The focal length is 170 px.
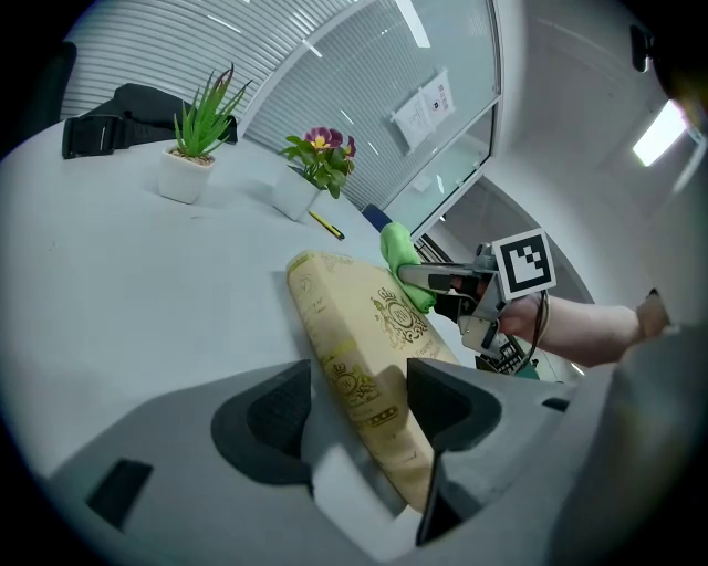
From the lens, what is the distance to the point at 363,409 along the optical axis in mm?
86

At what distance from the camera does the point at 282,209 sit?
24.3cm

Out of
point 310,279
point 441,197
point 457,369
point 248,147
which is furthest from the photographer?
point 441,197

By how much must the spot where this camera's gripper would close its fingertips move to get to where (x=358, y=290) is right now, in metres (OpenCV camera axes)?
(-0.005, -0.045, 0.015)

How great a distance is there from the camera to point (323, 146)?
0.192 meters

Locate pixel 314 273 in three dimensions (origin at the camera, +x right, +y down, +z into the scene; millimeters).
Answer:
(-33, -5, 132)

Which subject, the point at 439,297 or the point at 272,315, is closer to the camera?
the point at 272,315

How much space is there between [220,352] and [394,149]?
1.185 metres

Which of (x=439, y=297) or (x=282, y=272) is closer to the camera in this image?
(x=282, y=272)

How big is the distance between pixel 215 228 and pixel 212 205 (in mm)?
47

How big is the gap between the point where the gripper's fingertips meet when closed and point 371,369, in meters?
0.010

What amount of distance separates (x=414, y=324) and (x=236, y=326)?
5.33 inches

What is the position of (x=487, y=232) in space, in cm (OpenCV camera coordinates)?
(256.9, -90.9, 269.4)

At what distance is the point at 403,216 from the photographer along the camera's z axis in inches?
64.09

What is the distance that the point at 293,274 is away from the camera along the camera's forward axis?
136 mm

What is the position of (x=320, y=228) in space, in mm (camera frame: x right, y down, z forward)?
(-67, -98, 309)

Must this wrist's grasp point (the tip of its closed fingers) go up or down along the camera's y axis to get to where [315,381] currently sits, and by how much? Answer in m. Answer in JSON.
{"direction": "down", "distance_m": 0.020}

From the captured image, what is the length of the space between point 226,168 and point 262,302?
288mm

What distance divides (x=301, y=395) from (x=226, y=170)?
34.8 cm

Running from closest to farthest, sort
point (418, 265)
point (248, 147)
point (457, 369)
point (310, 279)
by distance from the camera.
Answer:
point (457, 369)
point (310, 279)
point (418, 265)
point (248, 147)

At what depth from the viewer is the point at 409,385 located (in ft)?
0.277

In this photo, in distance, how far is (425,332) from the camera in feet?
0.450

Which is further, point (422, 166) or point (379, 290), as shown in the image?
point (422, 166)

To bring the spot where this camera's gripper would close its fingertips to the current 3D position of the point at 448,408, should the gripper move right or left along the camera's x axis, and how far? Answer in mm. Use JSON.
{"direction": "right", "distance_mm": 29}

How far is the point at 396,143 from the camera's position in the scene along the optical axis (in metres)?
0.817

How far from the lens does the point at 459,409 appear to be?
45 mm

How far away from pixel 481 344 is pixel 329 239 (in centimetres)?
29.4
